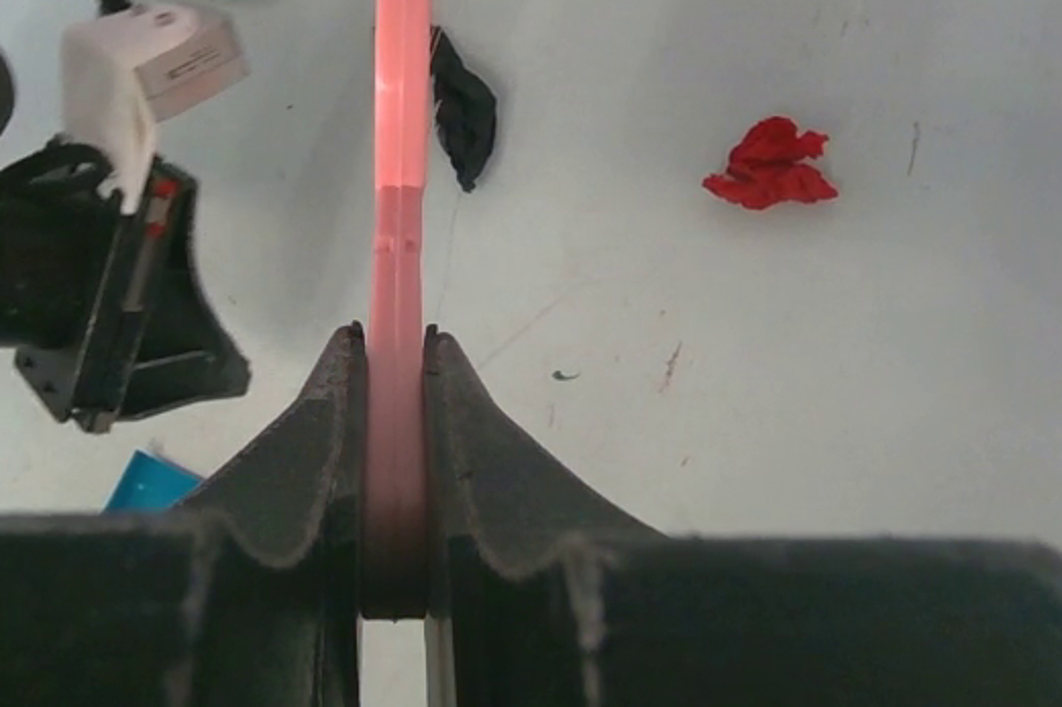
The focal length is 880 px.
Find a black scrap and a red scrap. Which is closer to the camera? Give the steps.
Black scrap: pixel (461, 92), depth ≈ 45.7 cm
Red scrap: pixel (769, 176), depth ≈ 38.1 cm
Depths: 38.1 < 45.7
Closer: red scrap
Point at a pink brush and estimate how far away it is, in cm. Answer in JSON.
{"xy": [396, 510], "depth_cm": 11.0}
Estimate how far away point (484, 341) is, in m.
0.414
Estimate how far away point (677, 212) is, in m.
0.403
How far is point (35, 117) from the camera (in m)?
0.605
